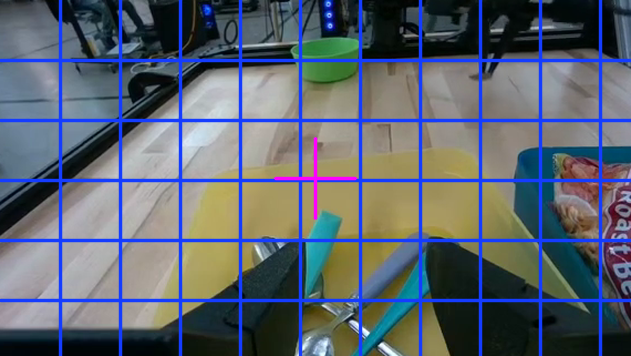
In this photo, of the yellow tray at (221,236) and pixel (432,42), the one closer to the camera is the yellow tray at (221,236).
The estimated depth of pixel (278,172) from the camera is 25 centimeters.
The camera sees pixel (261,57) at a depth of 74 centimeters.
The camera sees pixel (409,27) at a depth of 69 centimeters.
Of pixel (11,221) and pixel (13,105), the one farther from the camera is pixel (13,105).
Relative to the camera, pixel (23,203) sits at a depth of 37 centimeters.
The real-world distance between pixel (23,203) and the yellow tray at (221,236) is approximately 26 centimeters.
